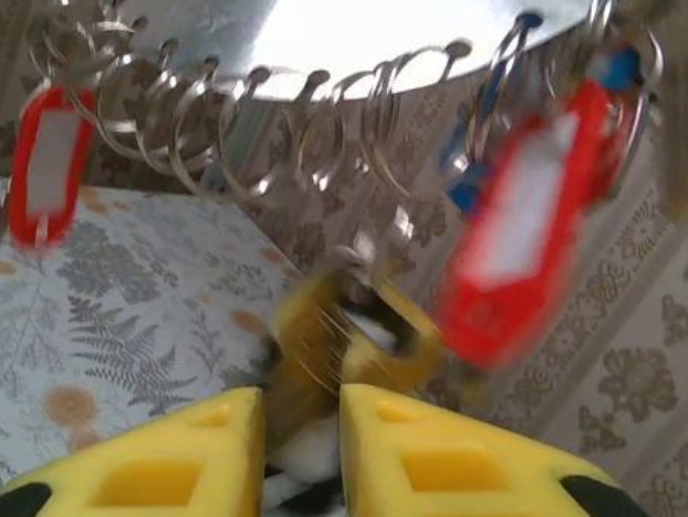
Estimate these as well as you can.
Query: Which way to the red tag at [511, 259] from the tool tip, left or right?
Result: right
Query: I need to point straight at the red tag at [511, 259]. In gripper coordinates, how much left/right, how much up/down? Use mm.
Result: right: 32 / up: 22
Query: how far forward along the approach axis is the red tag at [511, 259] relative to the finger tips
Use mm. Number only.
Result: 10
